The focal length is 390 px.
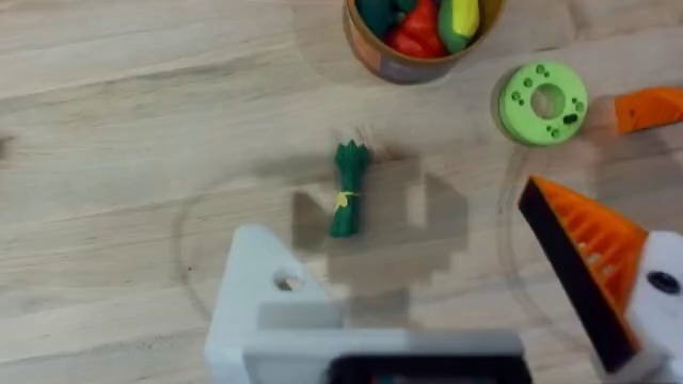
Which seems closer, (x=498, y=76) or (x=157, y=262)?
(x=157, y=262)

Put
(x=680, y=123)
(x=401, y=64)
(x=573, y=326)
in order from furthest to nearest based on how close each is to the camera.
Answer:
(x=680, y=123) → (x=573, y=326) → (x=401, y=64)

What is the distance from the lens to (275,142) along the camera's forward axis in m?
0.444

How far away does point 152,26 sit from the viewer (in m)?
0.462

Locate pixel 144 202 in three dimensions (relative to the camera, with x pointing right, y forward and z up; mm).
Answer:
(-214, 428, -7)

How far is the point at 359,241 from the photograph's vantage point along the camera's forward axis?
436 mm

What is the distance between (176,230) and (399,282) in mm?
251

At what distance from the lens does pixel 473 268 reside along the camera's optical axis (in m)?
0.431

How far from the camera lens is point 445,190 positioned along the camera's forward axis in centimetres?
44.2

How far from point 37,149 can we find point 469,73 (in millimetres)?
503

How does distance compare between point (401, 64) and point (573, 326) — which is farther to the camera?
point (573, 326)

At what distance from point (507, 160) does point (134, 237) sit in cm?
42.7

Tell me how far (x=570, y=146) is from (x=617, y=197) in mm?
79

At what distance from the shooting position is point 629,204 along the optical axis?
453 mm

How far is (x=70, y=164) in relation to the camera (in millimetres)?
432

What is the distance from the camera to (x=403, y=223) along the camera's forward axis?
43.9 centimetres

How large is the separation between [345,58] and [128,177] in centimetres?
28.3

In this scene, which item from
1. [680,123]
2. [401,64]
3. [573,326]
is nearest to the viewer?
[401,64]

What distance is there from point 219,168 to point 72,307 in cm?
21.0

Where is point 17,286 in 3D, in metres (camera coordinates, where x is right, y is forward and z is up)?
(-0.338, 0.409, -0.095)

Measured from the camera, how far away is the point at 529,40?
1.555 feet

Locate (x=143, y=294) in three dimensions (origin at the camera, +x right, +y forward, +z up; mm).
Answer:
(-207, 412, -105)

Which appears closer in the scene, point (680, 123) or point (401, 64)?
point (401, 64)
